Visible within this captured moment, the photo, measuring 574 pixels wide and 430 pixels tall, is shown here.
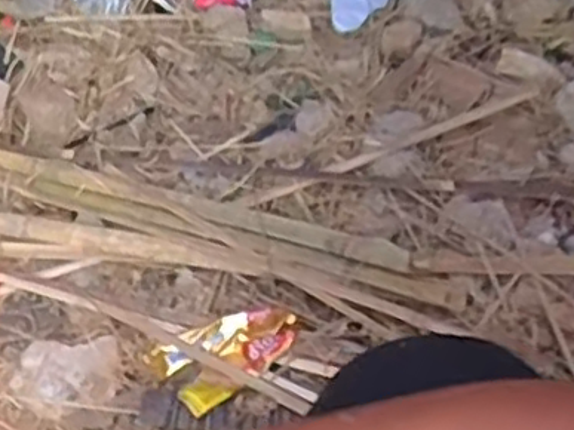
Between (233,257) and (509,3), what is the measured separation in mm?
604

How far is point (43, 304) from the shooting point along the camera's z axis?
0.953 metres

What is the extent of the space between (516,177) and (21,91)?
26.00 inches

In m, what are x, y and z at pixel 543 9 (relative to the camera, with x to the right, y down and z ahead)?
(0.363, -0.292, 1.298)

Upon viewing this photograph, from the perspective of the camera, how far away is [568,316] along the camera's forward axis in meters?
0.954

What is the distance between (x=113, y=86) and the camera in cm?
120.3

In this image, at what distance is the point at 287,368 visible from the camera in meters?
0.913

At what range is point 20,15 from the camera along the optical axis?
1266 mm

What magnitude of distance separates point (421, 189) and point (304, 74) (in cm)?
26.1

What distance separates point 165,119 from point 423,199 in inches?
14.07

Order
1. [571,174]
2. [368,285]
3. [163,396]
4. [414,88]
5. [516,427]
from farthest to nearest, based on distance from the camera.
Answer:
1. [414,88]
2. [571,174]
3. [368,285]
4. [163,396]
5. [516,427]

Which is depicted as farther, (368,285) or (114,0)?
(114,0)

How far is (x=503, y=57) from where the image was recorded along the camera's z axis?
1.217m

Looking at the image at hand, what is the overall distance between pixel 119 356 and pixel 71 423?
81 millimetres

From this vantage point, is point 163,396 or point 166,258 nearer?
point 163,396

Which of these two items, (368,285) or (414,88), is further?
(414,88)

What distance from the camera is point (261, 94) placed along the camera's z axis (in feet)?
3.922

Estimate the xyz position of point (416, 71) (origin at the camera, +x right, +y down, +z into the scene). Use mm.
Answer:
(173, -193, 1217)

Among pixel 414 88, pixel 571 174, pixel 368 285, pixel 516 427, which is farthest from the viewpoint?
pixel 414 88

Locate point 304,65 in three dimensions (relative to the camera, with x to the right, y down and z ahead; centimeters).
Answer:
(2.4, -20.3, 121.2)

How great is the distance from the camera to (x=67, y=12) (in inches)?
50.80

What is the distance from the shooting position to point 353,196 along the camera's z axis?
1.051m

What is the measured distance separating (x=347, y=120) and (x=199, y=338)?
376 mm
